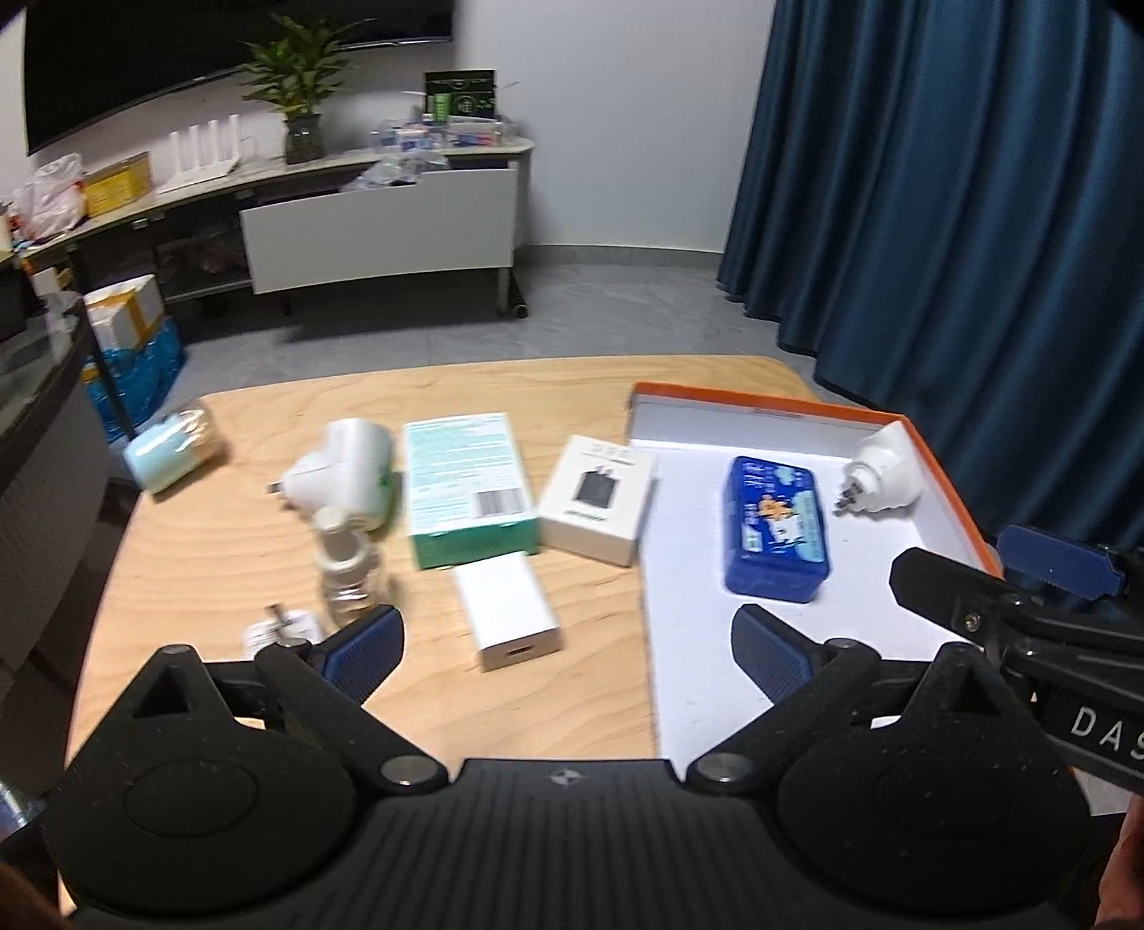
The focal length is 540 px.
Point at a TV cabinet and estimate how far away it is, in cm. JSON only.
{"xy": [380, 229], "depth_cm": 98.7}
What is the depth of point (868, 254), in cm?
100.4
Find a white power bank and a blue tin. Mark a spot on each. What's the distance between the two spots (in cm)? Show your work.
White power bank: at (508, 612), depth ≈ 24.7 cm
Blue tin: at (776, 526), depth ≈ 28.4 cm
Difference in the image plane ≈ 14.8 cm
Depth difference = 28.4 − 24.7 = 3.7 cm
Distance = √(difference in the image plane² + depth difference²) = √(14.8² + 3.7²) = 15.3 cm
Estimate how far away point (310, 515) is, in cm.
28.6
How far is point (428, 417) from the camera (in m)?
0.393
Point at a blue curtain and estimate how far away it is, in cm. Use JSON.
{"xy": [966, 215], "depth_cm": 75.7}
